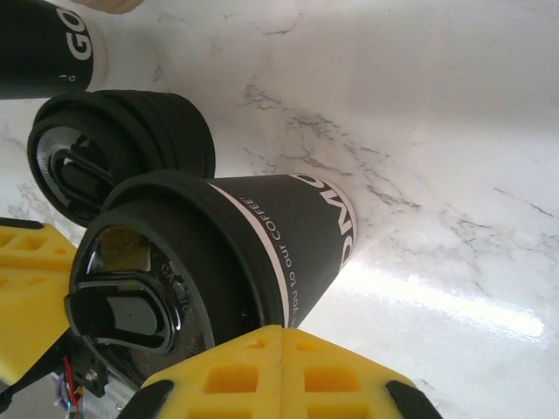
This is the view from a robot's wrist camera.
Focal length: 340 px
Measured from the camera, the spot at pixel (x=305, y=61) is 7.5 inches away.
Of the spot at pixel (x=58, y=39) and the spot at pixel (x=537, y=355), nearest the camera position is the spot at pixel (x=537, y=355).
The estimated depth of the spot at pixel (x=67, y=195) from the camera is 8.1 inches.
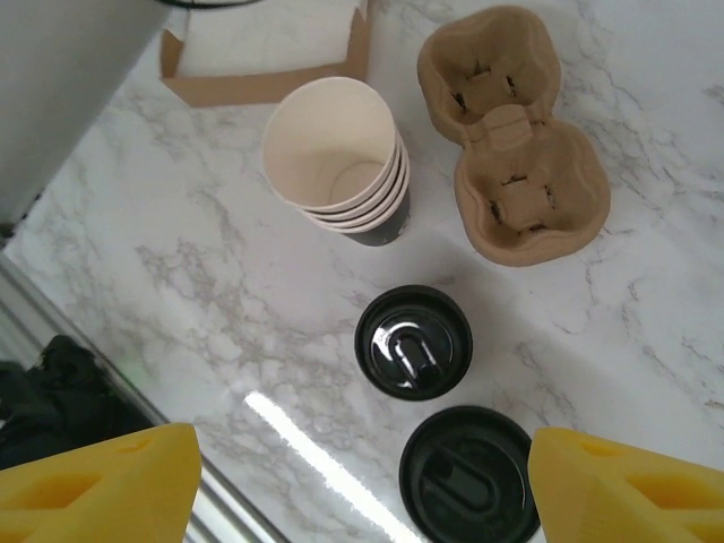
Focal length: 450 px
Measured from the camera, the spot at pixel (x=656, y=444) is 13.5 inches away.
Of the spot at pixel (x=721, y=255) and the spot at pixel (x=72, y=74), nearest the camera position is the spot at pixel (x=721, y=255).
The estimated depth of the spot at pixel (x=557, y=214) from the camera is 14.4 inches.
